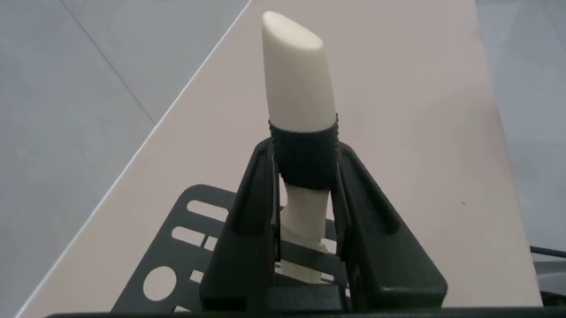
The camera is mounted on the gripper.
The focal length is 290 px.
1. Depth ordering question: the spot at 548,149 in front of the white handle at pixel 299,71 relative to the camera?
no
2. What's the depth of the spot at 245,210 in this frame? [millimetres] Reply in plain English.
In this image, the depth of the spot at 245,210 is roughly 78 mm.
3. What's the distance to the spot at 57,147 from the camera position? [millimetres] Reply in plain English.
The camera sees the spot at 57,147 at a depth of 414 mm.
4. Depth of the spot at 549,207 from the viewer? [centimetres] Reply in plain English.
In this image, the depth of the spot at 549,207 is roughly 113.1 cm.
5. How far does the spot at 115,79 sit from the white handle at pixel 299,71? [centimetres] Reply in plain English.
Going straight from the white handle at pixel 299,71 to the spot at 115,79 covers 51.8 cm.
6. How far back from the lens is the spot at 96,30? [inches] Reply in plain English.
The spot at 96,30 appears at a camera distance of 17.6 in.
